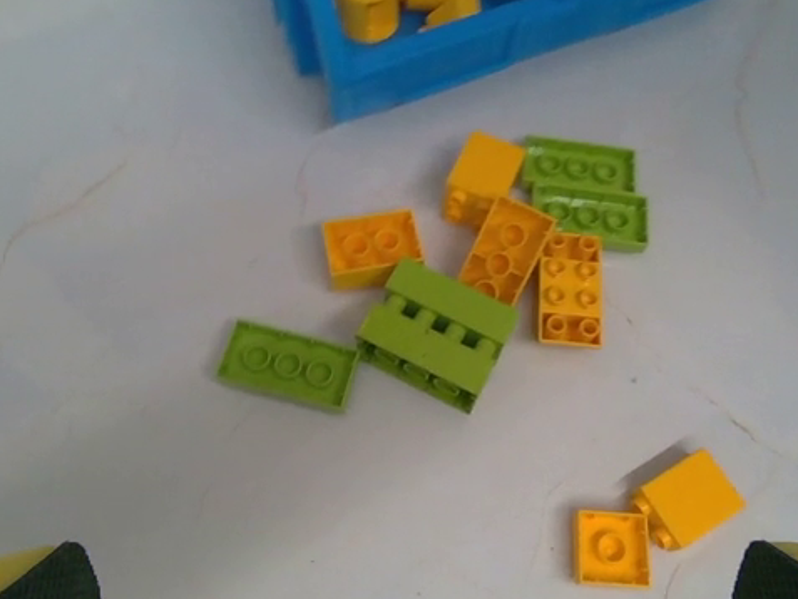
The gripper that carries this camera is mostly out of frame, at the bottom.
What's the tool-frame vertical offset between the gripper's line and the blue tray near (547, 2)? Answer in centimeters.
Answer:
8.0 centimeters up
Tell me how much farther the gripper must advance to line up with the orange-yellow lego near (365, 245). Answer in centimeters.
Answer:
25.5 centimeters
What forward advance puts the fingertips level with the orange-yellow brick near (690, 499)? Answer in centimeters.
Answer:
16.6 centimeters
